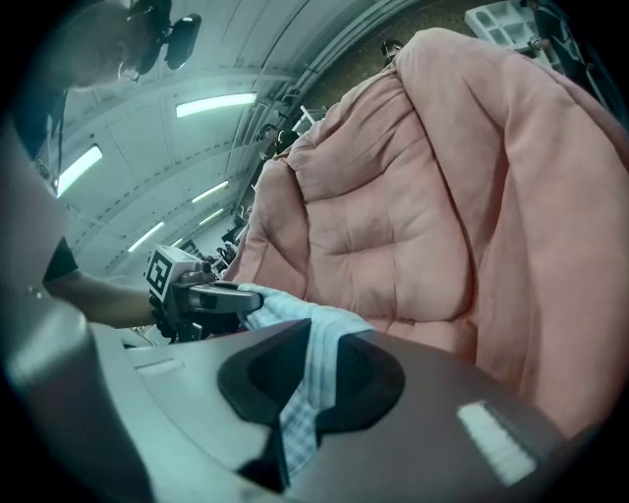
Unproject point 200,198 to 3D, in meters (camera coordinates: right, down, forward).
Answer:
(-3.364, -1.382, 3.528)

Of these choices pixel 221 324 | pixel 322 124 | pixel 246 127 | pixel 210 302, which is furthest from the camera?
pixel 246 127

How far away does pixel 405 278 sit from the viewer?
0.229 m

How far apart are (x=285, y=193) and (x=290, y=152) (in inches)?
5.61

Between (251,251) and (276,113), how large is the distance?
332.1 centimetres

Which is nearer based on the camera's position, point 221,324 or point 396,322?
point 221,324

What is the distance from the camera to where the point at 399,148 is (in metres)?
0.226

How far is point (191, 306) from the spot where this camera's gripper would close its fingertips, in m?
0.185

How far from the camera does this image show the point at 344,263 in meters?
0.325

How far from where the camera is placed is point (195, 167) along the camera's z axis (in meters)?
2.691

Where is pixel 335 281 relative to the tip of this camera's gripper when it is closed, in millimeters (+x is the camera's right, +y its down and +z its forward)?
(49, 26, 220)

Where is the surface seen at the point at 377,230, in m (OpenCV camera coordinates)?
(0.120, -0.032, 0.278)

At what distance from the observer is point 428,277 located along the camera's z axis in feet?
0.644

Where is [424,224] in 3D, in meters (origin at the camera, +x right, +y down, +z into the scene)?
(0.171, -0.035, 0.206)

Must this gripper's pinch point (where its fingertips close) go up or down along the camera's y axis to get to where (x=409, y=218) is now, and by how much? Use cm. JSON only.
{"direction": "up", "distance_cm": 10.1}

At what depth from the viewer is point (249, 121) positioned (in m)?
2.382

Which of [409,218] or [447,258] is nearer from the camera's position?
[447,258]

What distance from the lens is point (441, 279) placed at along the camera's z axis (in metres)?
0.178

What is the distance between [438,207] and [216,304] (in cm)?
35.0

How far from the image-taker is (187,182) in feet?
9.591

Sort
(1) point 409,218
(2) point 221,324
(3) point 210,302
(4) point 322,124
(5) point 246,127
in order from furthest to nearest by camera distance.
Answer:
(5) point 246,127, (4) point 322,124, (1) point 409,218, (2) point 221,324, (3) point 210,302

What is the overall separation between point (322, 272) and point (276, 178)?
31.2 cm

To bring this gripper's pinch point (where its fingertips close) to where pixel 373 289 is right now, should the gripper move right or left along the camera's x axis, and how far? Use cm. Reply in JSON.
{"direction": "right", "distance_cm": 11.6}

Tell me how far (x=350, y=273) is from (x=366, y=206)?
0.475 feet

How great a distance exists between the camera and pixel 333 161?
0.317 meters

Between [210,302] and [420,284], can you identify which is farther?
[420,284]

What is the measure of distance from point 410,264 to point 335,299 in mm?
172
